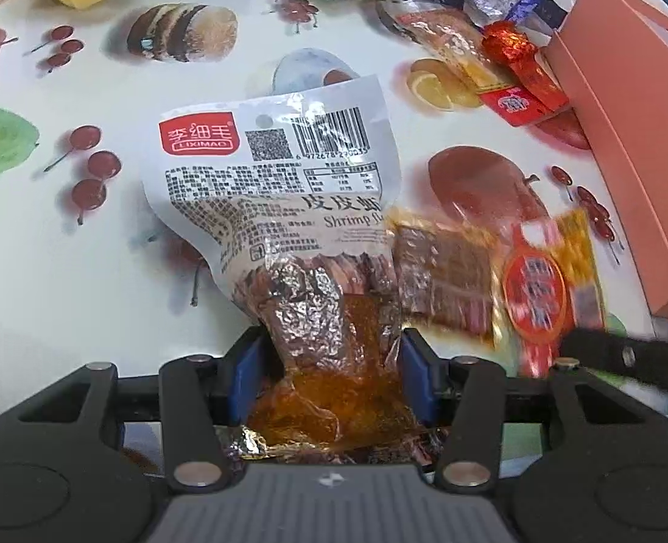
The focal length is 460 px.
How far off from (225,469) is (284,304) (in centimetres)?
7.2

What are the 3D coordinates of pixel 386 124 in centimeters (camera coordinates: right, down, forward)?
(2.2, -6.1, 18.4)

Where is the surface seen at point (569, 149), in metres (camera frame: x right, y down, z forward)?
(0.190, -0.095, 0.322)

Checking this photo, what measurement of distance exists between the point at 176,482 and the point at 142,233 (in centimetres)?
14.9

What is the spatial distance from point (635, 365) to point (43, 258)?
0.813ft

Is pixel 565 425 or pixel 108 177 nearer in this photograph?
pixel 565 425

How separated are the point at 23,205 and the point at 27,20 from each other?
212mm

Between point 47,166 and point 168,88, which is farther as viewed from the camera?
point 168,88

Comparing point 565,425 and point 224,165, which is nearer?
point 565,425

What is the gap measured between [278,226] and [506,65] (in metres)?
0.317

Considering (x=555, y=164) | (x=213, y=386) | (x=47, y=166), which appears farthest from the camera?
(x=555, y=164)

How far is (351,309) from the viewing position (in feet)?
0.458

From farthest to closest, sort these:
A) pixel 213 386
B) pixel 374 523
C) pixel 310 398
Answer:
pixel 310 398
pixel 213 386
pixel 374 523

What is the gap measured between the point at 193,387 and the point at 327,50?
0.960 ft

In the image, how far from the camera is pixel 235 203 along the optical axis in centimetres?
15.4

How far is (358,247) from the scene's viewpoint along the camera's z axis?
0.492 feet

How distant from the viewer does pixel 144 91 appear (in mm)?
244

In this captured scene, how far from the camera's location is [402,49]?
0.340 meters

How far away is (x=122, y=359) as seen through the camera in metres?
0.156

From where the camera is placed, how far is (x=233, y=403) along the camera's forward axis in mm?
98

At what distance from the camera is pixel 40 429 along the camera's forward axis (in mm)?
64

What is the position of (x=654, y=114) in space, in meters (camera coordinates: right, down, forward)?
(0.233, -0.108, 0.255)

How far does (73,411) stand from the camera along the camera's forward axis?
0.262 feet
